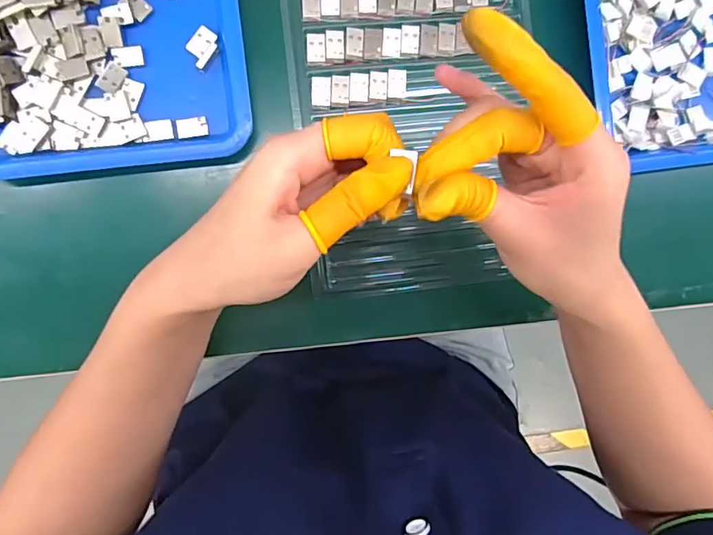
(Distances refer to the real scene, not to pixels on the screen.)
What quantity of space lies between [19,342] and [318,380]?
0.639 feet

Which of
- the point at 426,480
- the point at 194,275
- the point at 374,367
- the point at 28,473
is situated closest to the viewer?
the point at 194,275

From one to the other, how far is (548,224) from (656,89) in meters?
0.21

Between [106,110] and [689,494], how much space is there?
0.41m

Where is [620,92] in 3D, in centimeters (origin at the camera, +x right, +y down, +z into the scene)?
(18.3, -12.2, 34.2)

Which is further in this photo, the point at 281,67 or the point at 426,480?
the point at 281,67

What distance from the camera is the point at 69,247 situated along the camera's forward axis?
12.79 inches

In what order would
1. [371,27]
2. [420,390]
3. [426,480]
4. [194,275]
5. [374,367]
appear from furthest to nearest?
[374,367] → [420,390] → [371,27] → [426,480] → [194,275]

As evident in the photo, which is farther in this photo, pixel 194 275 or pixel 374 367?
pixel 374 367

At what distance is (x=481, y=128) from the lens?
0.20 m

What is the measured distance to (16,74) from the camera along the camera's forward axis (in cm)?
29.5

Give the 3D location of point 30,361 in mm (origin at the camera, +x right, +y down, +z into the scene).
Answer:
(-202, 56, 328)

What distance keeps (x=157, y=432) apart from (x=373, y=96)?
23.6 cm

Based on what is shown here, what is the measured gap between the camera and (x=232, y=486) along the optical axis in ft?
0.85

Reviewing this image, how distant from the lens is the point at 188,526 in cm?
24.1

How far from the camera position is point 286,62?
1.061 feet

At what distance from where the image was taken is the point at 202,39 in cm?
30.8

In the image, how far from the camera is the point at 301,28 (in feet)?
1.03

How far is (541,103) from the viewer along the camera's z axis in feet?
0.61

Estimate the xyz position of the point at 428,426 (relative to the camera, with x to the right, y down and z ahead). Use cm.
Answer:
(4.0, 8.7, 29.7)

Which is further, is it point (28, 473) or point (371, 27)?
point (371, 27)

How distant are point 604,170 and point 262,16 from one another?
239mm

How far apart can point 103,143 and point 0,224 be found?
0.270ft
